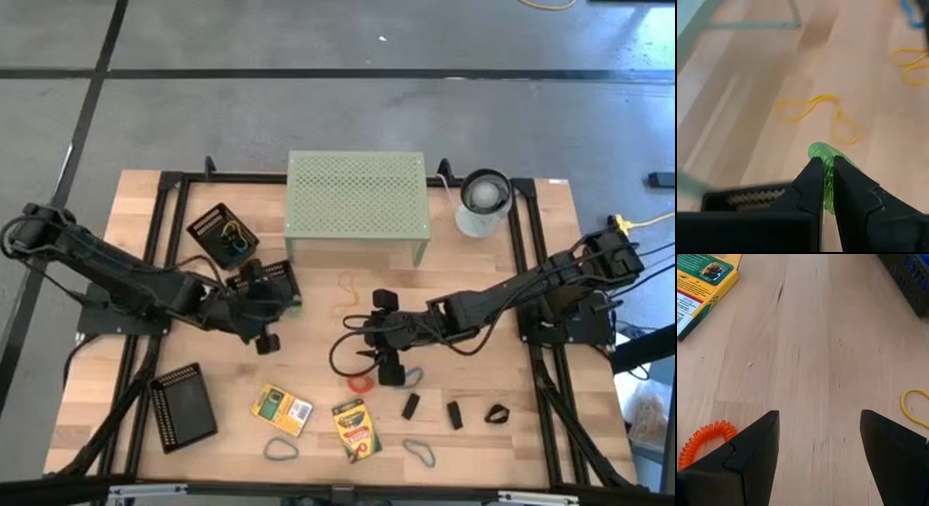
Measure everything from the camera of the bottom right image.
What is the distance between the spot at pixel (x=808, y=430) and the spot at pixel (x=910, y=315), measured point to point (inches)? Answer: About 6.3 in, straight-line.
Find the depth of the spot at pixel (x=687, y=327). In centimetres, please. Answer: About 21.9 cm.
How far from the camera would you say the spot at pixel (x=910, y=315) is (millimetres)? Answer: About 250 mm from the camera.
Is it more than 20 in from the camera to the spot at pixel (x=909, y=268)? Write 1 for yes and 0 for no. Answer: 0
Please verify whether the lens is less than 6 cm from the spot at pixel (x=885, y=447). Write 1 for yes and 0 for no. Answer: 0
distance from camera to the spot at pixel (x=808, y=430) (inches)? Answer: Around 7.5 in.
